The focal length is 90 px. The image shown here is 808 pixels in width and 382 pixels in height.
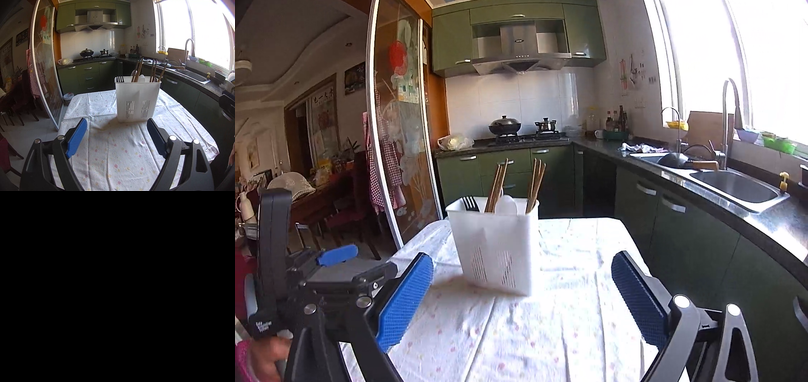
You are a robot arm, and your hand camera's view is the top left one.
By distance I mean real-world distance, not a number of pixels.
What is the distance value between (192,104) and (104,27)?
2.268 m

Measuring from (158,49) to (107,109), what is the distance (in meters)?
1.636

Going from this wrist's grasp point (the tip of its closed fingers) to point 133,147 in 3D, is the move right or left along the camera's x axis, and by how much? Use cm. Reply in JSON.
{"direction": "right", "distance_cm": 5.1}

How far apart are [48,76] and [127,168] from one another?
1467 mm

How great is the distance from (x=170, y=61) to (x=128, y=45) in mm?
1440

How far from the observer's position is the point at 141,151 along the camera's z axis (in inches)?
8.53

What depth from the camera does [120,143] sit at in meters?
0.248

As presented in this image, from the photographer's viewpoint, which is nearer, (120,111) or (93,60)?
(120,111)

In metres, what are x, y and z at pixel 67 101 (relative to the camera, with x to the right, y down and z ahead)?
(-0.989, 0.106, 1.620)

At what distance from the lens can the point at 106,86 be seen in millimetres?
2067

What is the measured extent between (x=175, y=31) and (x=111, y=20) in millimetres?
1586

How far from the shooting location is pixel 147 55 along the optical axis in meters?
1.696

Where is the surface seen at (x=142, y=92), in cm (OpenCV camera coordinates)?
(7.8, -1.1, 26.5)

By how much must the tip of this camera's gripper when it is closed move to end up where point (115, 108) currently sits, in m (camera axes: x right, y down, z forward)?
(-0.006, 0.021, 0.275)

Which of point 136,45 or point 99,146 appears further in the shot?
point 136,45

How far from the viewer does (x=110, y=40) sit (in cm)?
208.0

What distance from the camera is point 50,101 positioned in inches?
41.65

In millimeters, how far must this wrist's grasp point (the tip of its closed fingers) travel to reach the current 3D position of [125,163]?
154

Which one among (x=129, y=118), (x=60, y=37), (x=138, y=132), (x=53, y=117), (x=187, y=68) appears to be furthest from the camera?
(x=60, y=37)

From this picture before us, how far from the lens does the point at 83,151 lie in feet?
0.711

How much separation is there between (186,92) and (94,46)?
2206mm

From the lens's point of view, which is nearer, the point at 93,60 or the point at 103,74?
the point at 93,60

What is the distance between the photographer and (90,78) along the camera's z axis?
5.979ft

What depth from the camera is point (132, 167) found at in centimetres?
17.5

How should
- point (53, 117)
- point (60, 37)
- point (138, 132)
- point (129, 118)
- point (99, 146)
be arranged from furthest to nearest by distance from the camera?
1. point (60, 37)
2. point (53, 117)
3. point (129, 118)
4. point (138, 132)
5. point (99, 146)

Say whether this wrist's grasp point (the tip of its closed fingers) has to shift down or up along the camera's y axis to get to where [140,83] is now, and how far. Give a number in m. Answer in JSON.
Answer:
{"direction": "up", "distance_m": 0.071}

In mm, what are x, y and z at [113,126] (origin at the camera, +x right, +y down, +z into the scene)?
(-11, 108, 310)
